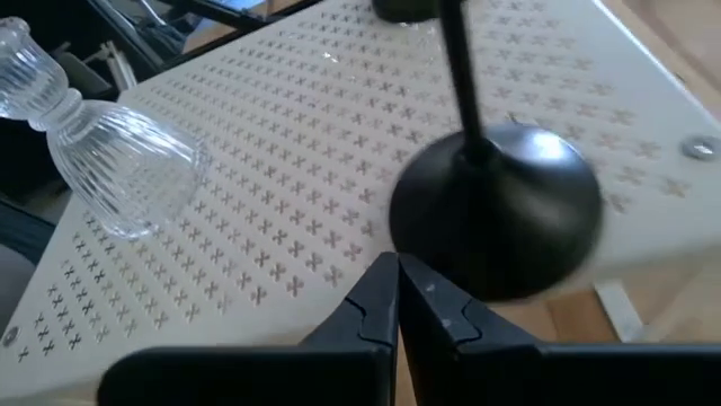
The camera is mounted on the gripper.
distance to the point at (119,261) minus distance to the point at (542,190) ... 0.079 meters
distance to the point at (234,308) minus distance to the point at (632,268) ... 0.038 meters
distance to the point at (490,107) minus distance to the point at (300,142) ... -0.033 meters
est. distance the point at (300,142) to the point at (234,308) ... 0.086 meters
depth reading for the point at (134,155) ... 0.180 meters
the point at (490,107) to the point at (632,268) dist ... 0.080 meters
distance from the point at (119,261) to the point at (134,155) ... 0.055 meters
